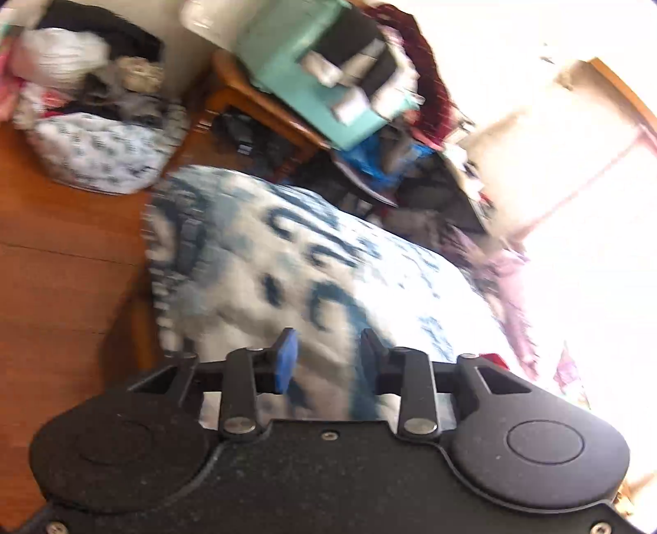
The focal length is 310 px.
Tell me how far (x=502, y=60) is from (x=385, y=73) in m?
1.306

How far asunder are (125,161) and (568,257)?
7.552 feet

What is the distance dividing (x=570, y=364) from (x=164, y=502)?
2185 mm

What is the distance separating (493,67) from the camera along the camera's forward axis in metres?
1.344

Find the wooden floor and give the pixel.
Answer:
(53,267)

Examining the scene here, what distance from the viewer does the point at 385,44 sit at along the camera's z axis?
2.056ft

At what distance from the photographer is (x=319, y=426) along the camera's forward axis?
0.201 feet

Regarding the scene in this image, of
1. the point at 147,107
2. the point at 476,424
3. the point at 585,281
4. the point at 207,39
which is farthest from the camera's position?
the point at 585,281

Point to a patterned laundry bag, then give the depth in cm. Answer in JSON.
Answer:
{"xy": [94, 143], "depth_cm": 49.0}

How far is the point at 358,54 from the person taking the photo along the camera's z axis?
0.618 m

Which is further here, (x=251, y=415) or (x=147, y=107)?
(x=147, y=107)

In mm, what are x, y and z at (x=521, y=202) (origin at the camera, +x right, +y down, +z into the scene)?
(1307, -429, 1776)

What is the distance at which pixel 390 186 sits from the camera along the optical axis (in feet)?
3.865

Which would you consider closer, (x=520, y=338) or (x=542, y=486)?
(x=542, y=486)

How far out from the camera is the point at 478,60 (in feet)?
4.168

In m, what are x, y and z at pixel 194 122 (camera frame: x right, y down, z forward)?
(-0.354, -0.372, 0.680)

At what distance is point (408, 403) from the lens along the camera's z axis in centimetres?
7.0

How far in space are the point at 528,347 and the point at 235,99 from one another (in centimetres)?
150.6

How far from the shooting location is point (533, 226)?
67.83 inches
